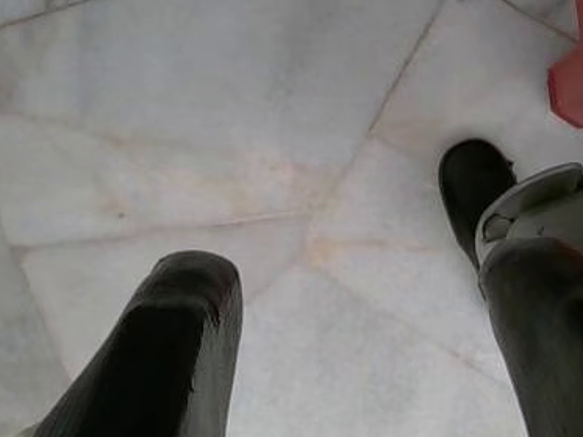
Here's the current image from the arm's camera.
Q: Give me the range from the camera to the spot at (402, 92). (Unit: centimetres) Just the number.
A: 62
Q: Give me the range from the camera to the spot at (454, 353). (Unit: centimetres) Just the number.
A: 64
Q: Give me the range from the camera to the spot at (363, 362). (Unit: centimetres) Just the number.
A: 67
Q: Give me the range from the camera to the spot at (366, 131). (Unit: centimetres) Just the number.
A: 63
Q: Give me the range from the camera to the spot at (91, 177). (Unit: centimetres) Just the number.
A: 70
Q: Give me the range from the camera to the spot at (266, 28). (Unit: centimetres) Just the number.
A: 63
